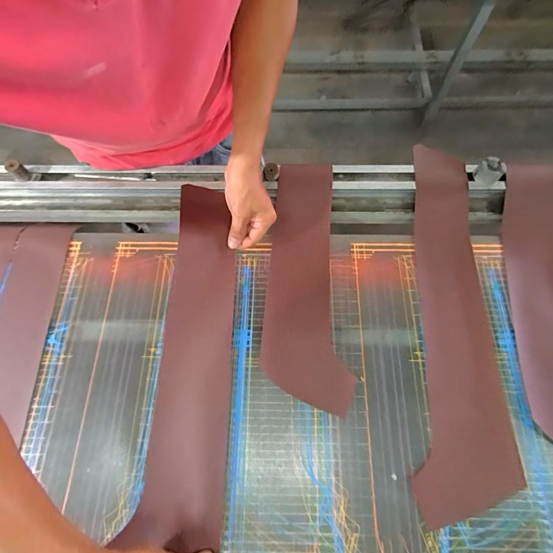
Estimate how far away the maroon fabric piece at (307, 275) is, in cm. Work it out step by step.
Opposite edges: (286, 164), (315, 408)
Real size ≈ 38.5 cm
Size in pixels = √((315 - 286)² + (408 - 164)²) = 246 px
Focal length ≈ 320 px
Distance from the camera = focal length × real size / size in pixels = 320 × 38.5 / 246 = 50.1 cm
